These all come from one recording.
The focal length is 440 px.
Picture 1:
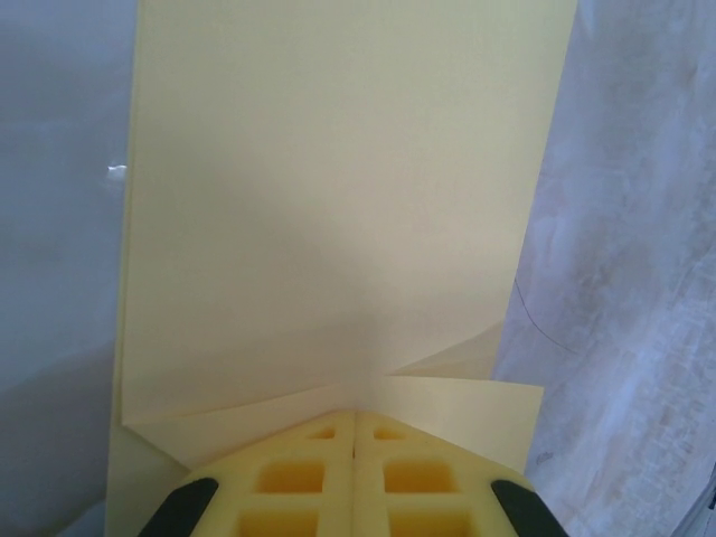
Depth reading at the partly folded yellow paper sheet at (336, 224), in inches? 3.1 inches.
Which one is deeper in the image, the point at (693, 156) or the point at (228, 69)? The point at (693, 156).
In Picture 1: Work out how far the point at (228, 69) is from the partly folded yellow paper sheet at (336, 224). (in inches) 1.2 inches.
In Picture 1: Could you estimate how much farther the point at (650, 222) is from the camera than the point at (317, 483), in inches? 4.0 inches.
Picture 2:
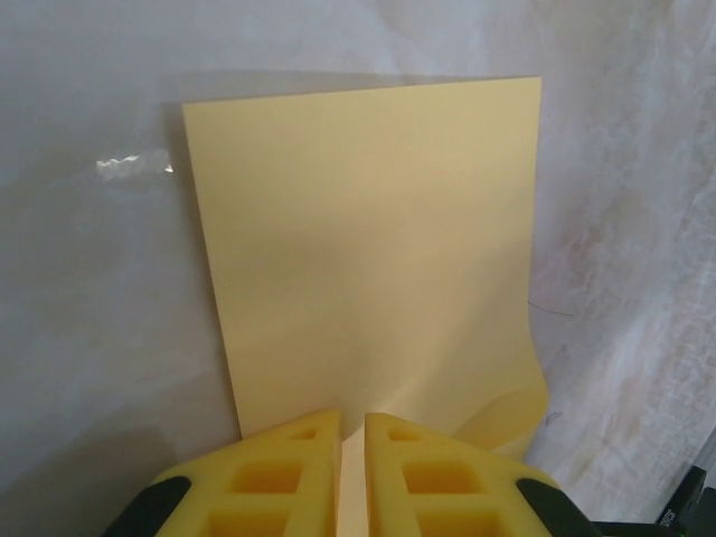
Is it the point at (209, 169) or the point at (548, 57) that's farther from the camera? The point at (548, 57).
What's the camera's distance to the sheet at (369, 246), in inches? 3.5 inches.
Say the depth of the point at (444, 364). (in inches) 4.5 inches.
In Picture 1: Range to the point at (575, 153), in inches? 4.9 inches.
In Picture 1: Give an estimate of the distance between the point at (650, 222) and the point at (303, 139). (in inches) 6.5 inches.
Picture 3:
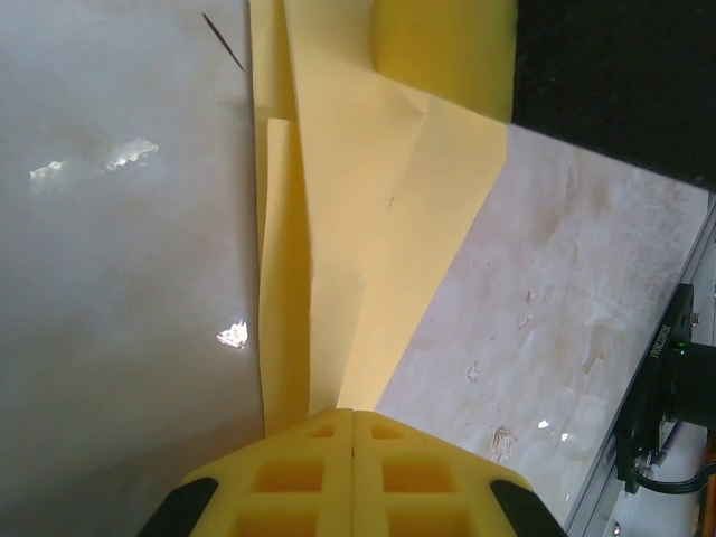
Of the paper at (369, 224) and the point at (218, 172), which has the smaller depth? The point at (218, 172).
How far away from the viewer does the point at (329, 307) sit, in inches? 3.7 inches.
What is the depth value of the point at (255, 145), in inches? 3.2 inches.
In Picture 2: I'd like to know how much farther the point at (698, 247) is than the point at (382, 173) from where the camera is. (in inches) 6.4 inches.
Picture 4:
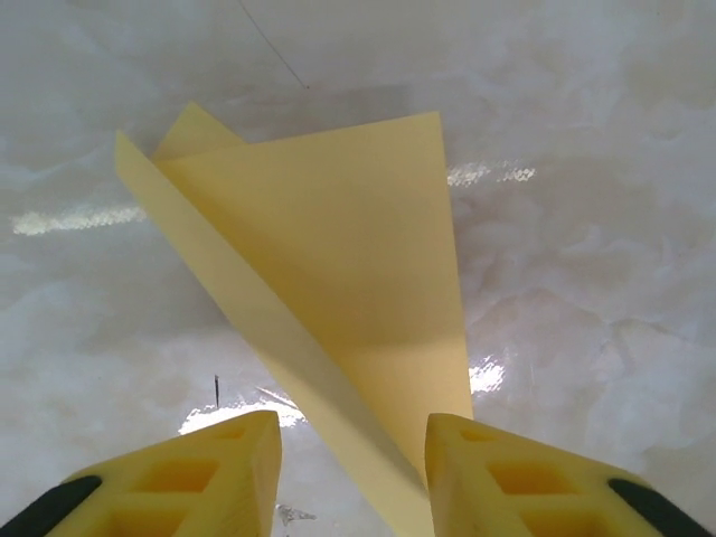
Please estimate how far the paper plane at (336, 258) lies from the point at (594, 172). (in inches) 3.0 inches.
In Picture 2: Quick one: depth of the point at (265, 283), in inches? 3.0 inches.
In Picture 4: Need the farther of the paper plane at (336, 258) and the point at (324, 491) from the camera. The point at (324, 491).
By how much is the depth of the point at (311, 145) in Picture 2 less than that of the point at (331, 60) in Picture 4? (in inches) 1.4 inches.
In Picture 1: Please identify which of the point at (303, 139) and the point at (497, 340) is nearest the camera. The point at (303, 139).
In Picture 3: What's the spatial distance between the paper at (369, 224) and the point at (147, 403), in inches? 2.2 inches.
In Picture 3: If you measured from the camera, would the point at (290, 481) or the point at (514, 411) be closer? The point at (290, 481).
